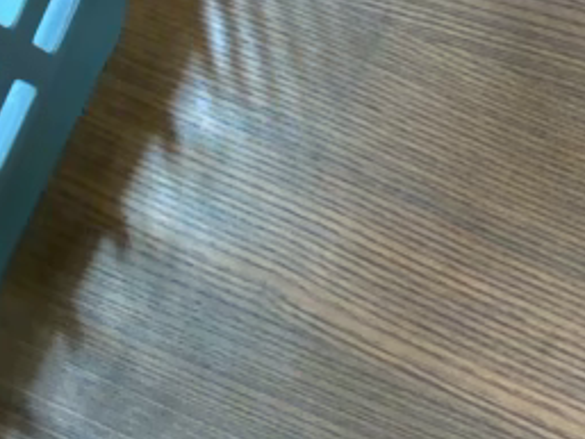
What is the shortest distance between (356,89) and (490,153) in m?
0.048

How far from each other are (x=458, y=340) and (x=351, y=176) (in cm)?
6.2

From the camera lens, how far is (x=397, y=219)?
23.4cm

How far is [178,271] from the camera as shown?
24.9 cm

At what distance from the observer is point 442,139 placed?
0.233m

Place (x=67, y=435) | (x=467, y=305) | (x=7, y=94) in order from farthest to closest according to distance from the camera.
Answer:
(x=67, y=435)
(x=467, y=305)
(x=7, y=94)

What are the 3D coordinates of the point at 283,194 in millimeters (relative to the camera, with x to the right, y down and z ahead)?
(-2, -8, 243)

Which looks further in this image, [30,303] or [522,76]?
[30,303]

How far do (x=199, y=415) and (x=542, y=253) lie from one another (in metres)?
0.122

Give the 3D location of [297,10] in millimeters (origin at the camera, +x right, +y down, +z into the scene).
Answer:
(2, -68, 249)

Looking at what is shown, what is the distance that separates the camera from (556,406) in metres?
0.217

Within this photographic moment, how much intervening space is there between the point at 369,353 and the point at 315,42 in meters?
0.103

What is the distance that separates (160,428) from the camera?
0.804 ft

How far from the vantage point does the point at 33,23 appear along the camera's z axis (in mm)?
200

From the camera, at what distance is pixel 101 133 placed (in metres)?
0.260

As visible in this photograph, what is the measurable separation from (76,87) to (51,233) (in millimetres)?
51

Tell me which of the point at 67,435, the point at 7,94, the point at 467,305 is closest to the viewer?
the point at 7,94

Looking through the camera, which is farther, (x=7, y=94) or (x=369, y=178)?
(x=369, y=178)

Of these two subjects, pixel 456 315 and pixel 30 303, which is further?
pixel 30 303

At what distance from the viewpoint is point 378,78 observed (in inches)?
9.46

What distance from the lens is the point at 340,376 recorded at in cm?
23.3

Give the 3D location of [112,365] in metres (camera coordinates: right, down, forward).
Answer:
(-0.060, 0.049, 0.251)

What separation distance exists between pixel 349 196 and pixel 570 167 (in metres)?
0.069
